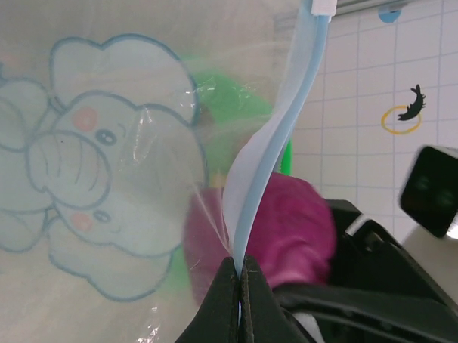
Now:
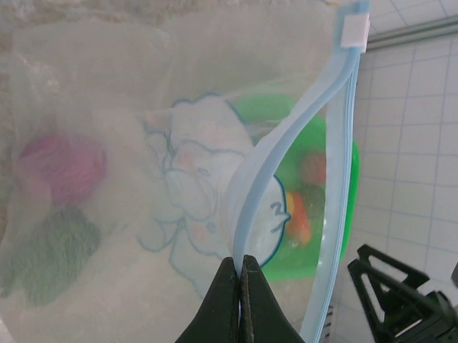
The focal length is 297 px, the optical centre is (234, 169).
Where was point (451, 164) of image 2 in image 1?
[369, 134]
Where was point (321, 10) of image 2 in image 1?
out of view
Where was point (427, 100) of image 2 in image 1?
[343, 75]
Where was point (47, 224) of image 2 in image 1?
out of view
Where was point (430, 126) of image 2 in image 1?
[348, 100]
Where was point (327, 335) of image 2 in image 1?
hidden
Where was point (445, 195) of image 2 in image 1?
[366, 163]
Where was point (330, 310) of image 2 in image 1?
hidden
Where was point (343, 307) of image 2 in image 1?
hidden
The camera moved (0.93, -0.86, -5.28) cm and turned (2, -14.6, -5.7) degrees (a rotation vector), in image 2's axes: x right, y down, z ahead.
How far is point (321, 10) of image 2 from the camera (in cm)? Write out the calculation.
Same point in image 1: out of view, so can't triangulate
Depth ~ 64.4 cm
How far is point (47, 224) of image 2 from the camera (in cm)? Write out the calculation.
Same point in image 1: out of view, so can't triangulate
Depth ~ 31.3 cm
